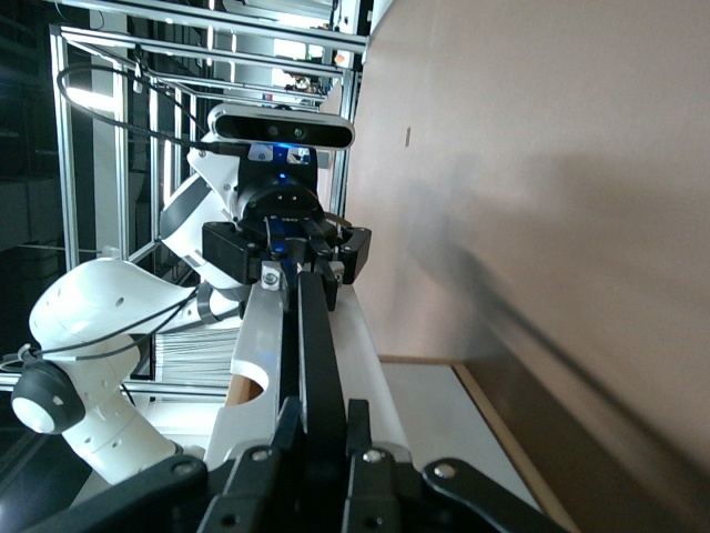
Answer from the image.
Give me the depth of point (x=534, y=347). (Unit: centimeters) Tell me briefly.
Measured from the camera, point (x=534, y=347) is 29.5 cm away.

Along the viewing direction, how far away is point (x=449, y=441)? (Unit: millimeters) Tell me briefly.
The range from the camera to point (x=449, y=441) is 297 mm.

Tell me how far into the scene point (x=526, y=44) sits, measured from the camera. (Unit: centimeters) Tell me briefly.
Point (x=526, y=44) appears at a camera distance of 33.3 cm.

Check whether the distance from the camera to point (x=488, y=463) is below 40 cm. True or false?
true

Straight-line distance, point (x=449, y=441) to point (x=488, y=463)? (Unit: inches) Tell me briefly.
The Euclidean distance from point (x=449, y=441) to point (x=488, y=463) measures 1.2 in.

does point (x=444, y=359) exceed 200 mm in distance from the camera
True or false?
true

